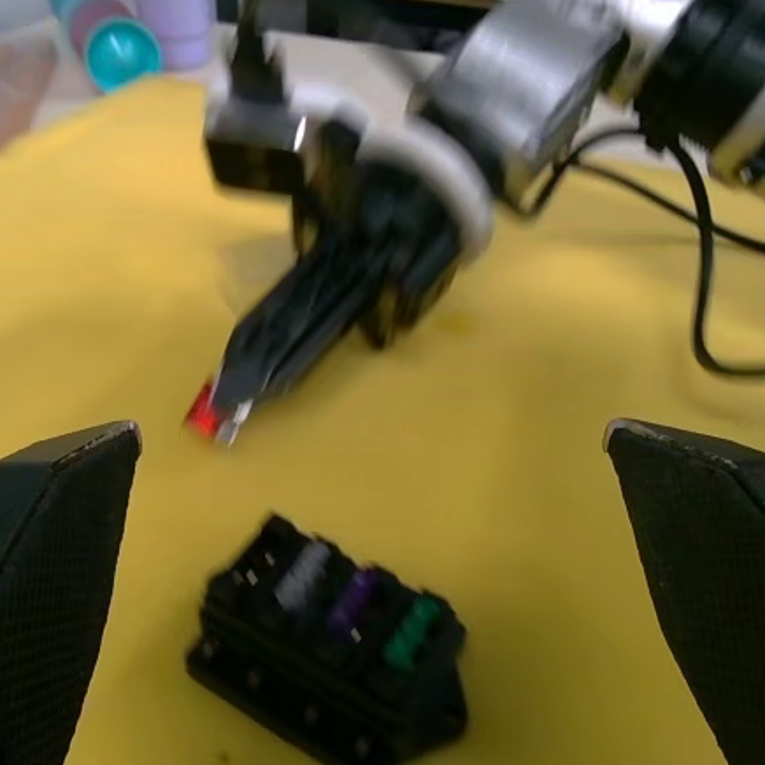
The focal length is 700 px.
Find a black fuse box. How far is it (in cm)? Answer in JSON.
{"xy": [332, 653], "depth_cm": 17.1}
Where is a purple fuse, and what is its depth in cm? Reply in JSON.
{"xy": [355, 597], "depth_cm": 17.9}
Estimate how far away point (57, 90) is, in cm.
61.1
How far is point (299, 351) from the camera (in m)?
0.242
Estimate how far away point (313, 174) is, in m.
0.261
